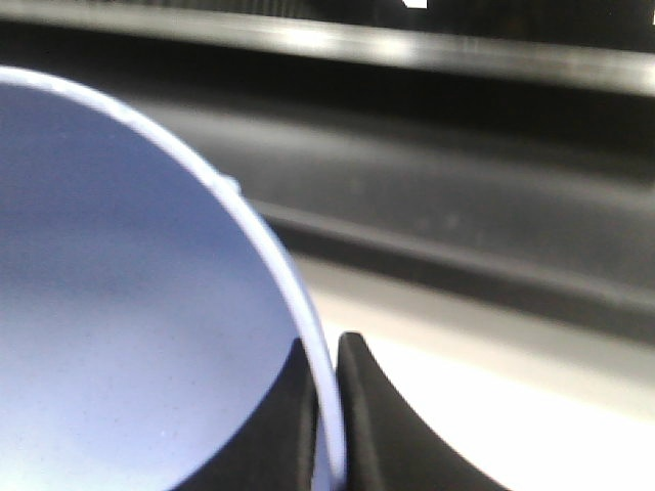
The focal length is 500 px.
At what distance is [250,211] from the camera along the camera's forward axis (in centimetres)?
10.6

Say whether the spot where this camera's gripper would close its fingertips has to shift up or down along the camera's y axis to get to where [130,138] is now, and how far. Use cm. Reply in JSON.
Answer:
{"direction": "up", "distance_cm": 5.5}

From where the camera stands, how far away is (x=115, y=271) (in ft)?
0.49

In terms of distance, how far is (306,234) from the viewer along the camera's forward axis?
0.32m

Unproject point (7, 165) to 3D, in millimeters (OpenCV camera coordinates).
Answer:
(-85, -18, 133)

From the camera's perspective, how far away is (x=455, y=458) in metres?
0.07

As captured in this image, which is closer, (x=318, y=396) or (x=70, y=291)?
(x=318, y=396)

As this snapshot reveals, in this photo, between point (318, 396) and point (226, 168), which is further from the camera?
point (226, 168)

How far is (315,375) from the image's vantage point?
0.09 m

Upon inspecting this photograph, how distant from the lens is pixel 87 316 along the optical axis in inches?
6.03

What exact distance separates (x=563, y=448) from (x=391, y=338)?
125 millimetres

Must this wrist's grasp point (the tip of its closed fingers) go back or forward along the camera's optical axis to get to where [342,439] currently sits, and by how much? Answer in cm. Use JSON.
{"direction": "back", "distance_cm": 3.2}

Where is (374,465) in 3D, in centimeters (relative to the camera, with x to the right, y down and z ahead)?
(0.6, 3.0, 6.6)

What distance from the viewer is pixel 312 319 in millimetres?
102

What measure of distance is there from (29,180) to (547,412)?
1.025ft

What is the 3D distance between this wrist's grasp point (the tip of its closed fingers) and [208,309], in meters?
0.05

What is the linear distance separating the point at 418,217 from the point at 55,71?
1.029ft

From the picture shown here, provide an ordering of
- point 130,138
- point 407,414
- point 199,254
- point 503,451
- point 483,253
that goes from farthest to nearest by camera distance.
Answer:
point 503,451 → point 483,253 → point 199,254 → point 130,138 → point 407,414

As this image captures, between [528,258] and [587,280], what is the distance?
3.3 cm

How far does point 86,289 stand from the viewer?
152 millimetres

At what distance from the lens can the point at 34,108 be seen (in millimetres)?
115

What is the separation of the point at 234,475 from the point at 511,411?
0.30 metres

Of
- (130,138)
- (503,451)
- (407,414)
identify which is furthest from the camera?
(503,451)

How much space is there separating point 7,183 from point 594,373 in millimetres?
323

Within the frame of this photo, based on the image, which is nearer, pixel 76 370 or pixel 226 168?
pixel 76 370

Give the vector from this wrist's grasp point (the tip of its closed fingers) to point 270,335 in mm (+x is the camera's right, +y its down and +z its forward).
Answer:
(-18, -4, 24)

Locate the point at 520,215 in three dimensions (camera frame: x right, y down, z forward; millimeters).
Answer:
(113, -12, 302)
